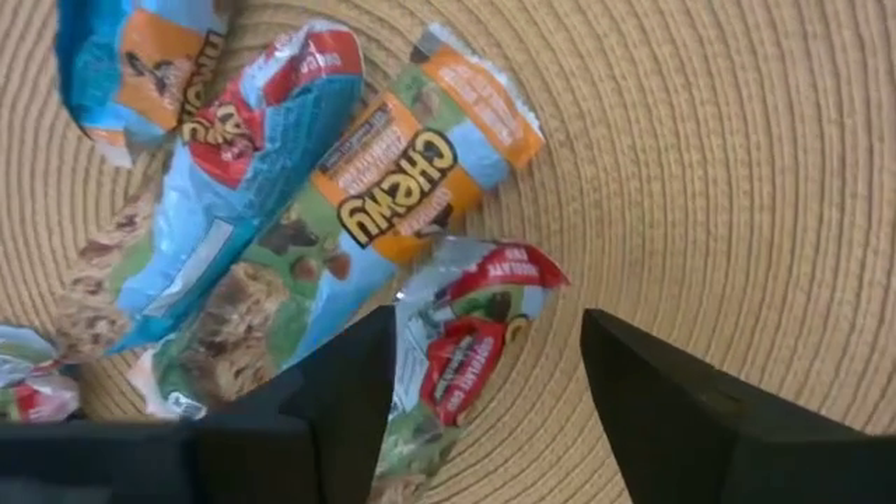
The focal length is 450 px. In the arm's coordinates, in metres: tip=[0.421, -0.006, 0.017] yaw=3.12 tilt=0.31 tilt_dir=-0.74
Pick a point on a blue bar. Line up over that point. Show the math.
Blue bar: pixel (385, 189)
Going straight down, the gripper lands at: (492, 326)
Offset right in the picture ≈ -0.028 m
Offset up in the picture ≈ 0.032 m
Picture right, in the arm's axes = (cos(yaw), sin(yaw)) = (cos(3.12), sin(3.12)) = (-1.000, 0.022)
Picture up, in the arm's axes = (-sin(yaw), cos(yaw)) = (-0.022, -1.000)
Move = offset right · picture right + offset up · picture up = -0.028 · (-1.000, 0.022) + 0.032 · (-0.022, -1.000) = (0.027, -0.033) m
Goal = tip + move = (0.421, -0.006) + (0.027, -0.033) = (0.448, -0.039) m
Distance to move = √(0.027² + (-0.033)²) = 0.043 m
Lined up already (within 0.02 m)? 0.043 ≥ 0.02, so no
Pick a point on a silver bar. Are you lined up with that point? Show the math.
Silver bar: pixel (469, 329)
Going straight down, the gripper lands at: (492, 326)
Offset right in the picture ≈ -0.006 m
Offset up in the picture ≈ -0.001 m
Picture right, in the arm's axes = (cos(yaw), sin(yaw)) = (cos(3.12), sin(3.12)) = (-1.000, 0.022)
Picture up, in the arm's axes = (-sin(yaw), cos(yaw)) = (-0.022, -1.000)
Move = offset right · picture right + offset up · picture up = -0.006 · (-1.000, 0.022) + (-0.001) · (-0.022, -1.000) = (0.006, 0.001) m
Goal = tip + move = (0.421, -0.006) + (0.006, 0.001) = (0.427, -0.005) m
Distance to move = √(0.006² + 0.001²) = 0.006 m
Lined up (within 0.02 m)? 0.006 < 0.02, so yes
